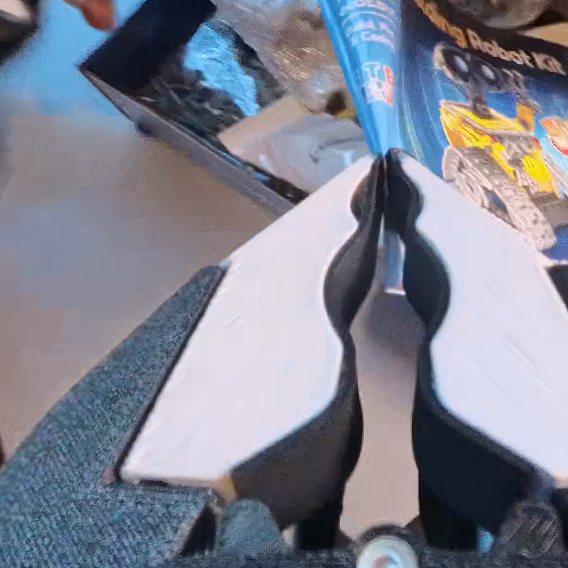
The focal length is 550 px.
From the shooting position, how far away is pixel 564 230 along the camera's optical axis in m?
0.185

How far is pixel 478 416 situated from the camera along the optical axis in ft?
0.227

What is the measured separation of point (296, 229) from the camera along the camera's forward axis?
10.6 cm

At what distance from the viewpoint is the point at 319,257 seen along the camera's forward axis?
9.8 cm

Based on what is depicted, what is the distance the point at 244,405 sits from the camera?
3.00 inches

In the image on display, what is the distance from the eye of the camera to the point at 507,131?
19.6 cm

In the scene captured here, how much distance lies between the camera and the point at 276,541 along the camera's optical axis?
0.062 m

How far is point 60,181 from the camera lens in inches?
14.29

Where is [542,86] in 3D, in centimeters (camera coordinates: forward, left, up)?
(21.7, -11.4, 8.7)

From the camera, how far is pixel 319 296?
0.090 m
